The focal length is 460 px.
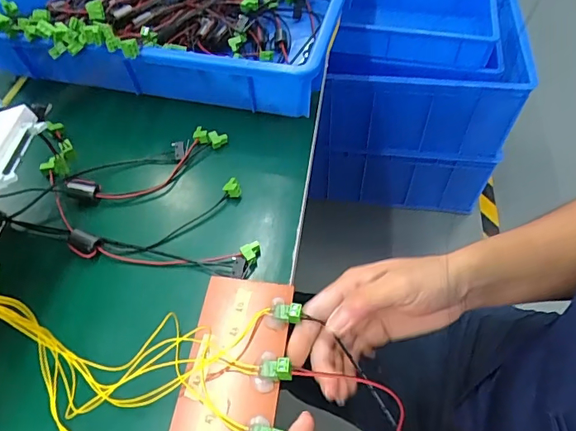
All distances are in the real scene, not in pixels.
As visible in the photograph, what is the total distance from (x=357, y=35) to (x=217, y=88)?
0.55 metres

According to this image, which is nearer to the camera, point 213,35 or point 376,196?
point 213,35

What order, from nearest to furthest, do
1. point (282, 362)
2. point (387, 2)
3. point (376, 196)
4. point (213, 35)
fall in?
1. point (282, 362)
2. point (213, 35)
3. point (387, 2)
4. point (376, 196)

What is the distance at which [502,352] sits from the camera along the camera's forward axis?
1.546ft

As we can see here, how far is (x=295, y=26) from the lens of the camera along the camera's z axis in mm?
614

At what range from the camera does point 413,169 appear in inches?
48.30

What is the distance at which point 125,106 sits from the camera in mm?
556

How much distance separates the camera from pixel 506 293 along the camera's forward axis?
0.40 meters

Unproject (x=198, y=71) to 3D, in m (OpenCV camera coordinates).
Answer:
(-0.092, -0.149, 0.473)

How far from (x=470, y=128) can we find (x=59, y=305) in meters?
1.01

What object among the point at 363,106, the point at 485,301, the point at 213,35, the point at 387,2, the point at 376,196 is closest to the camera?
the point at 485,301

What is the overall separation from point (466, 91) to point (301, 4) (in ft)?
1.94

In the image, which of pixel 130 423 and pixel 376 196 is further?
pixel 376 196

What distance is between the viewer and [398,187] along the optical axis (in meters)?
1.31

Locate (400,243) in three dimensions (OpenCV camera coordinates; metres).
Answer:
(0.330, 0.081, 1.382)

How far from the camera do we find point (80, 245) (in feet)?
1.35

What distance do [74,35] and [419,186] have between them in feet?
3.30

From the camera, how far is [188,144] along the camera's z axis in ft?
1.61

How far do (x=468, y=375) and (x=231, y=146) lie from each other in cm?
33.9

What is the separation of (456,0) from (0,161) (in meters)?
1.07

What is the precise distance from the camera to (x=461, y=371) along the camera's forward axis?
49.3 centimetres

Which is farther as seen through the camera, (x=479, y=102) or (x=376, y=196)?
(x=376, y=196)

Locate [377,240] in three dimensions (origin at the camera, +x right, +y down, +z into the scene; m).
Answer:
(0.261, 0.073, 1.375)
